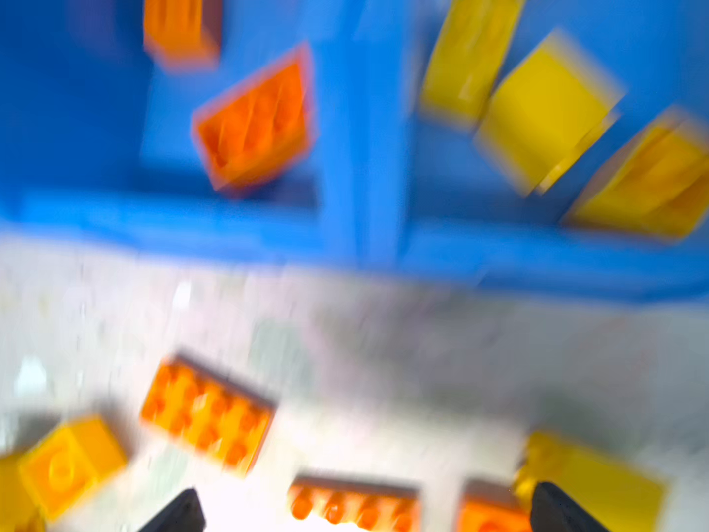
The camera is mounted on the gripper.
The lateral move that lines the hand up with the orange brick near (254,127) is 5.2 cm to the left.
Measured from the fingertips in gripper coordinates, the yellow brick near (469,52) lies 5.0 cm to the right, 11.7 cm up and 12.7 cm forward.
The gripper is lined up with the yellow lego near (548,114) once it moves 8.0 cm to the right and 9.3 cm up.
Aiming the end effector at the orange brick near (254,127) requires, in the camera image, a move up.
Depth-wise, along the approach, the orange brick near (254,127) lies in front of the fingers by 12.0 cm.
